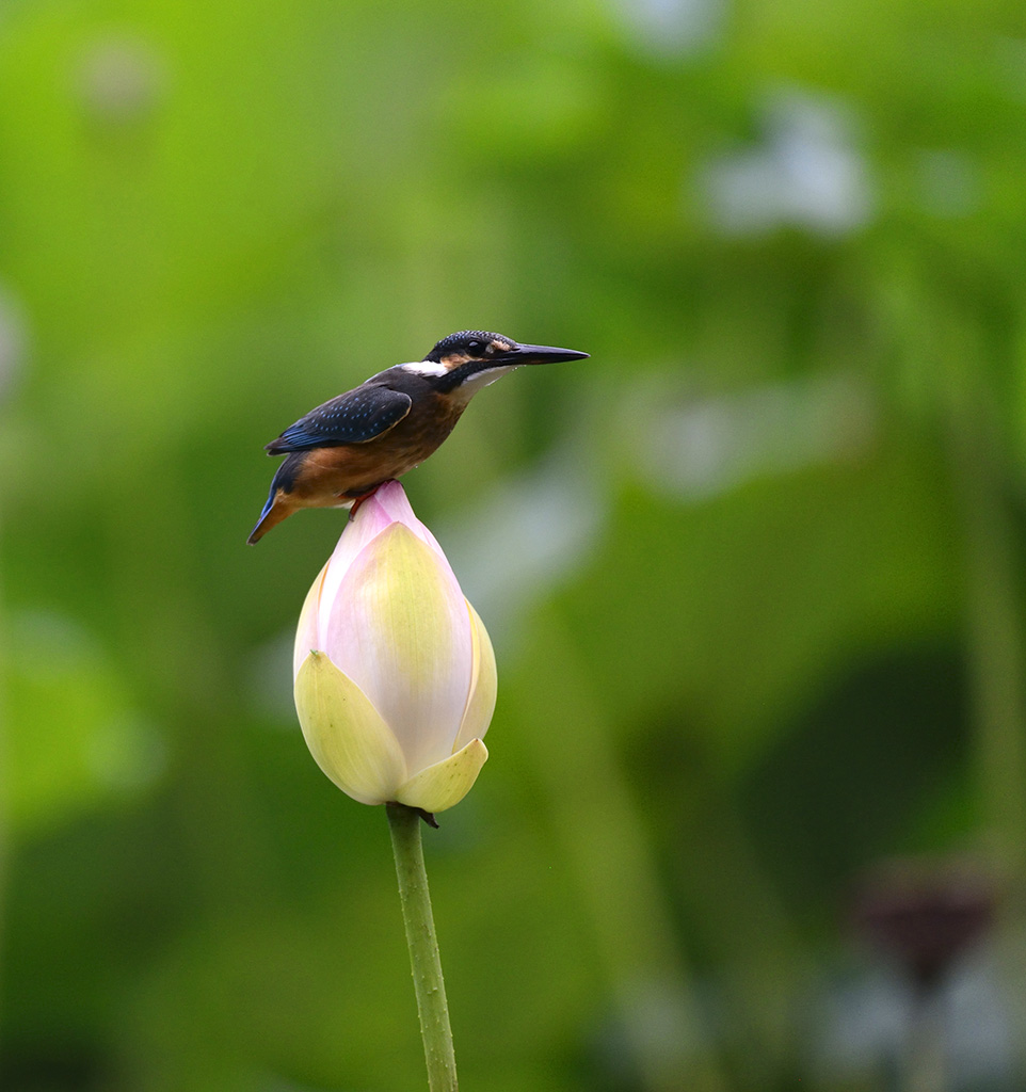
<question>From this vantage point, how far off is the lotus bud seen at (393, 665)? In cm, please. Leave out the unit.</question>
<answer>73.1</answer>
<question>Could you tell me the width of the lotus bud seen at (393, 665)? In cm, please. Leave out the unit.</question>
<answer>7.4</answer>
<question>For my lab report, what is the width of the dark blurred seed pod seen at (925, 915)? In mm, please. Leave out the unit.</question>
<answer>89</answer>
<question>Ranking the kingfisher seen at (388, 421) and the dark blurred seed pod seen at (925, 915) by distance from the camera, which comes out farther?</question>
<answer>dark blurred seed pod</answer>
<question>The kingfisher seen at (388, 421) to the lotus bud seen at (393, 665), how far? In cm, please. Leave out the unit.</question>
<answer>9.9</answer>
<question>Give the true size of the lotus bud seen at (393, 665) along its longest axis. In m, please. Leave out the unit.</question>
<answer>0.118</answer>
